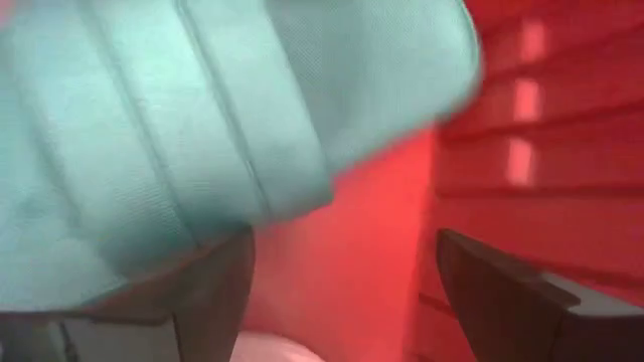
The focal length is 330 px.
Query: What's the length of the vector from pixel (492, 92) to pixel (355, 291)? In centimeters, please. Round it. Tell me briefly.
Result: Straight-line distance, pixel (492, 92) to pixel (355, 291): 14 cm.
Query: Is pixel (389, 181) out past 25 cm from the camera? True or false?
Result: false
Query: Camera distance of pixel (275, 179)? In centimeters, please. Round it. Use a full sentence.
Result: Pixel (275, 179) is at a depth of 12 cm.
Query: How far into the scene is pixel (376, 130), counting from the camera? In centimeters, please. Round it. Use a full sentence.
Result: From the viewpoint of this photo, pixel (376, 130) is 14 cm away.
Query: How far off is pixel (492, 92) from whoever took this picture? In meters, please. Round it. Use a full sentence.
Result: In camera coordinates, pixel (492, 92) has a depth of 0.18 m.
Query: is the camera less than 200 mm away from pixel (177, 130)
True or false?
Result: true
